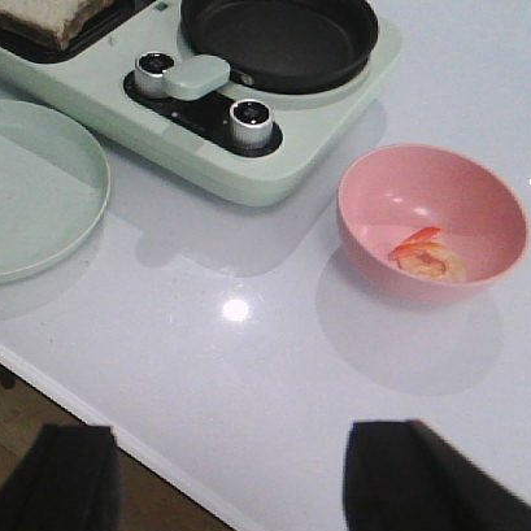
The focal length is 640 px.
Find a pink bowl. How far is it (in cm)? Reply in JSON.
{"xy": [400, 188], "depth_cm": 49.4}
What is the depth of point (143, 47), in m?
0.521
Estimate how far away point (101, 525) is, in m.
0.095
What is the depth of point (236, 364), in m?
0.431
